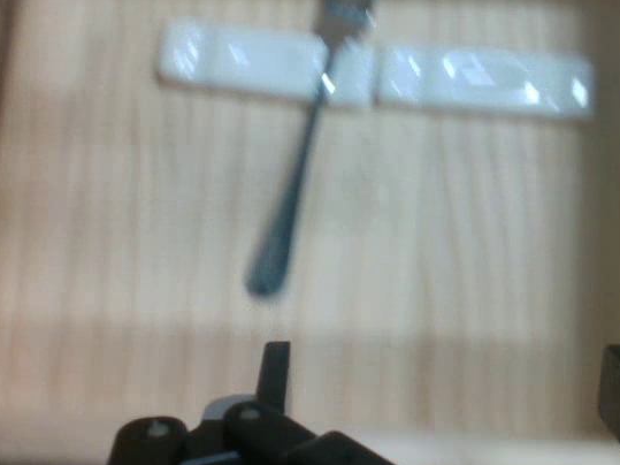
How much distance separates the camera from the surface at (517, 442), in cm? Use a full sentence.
The distance between the camera and the surface at (517, 442) comes out to 34.1 centimeters.
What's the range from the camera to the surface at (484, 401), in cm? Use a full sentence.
From where the picture was taken, the surface at (484, 401) is about 34.7 centimeters away.
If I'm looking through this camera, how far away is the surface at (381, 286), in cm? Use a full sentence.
The distance between the camera and the surface at (381, 286) comes out to 35.9 centimeters.
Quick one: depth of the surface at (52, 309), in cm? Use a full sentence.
From the look of it, the surface at (52, 309) is 35.9 centimeters from the camera.
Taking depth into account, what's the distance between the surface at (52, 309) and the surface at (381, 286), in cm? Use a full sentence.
The vector from the surface at (52, 309) to the surface at (381, 286) has a length of 16.8 centimeters.
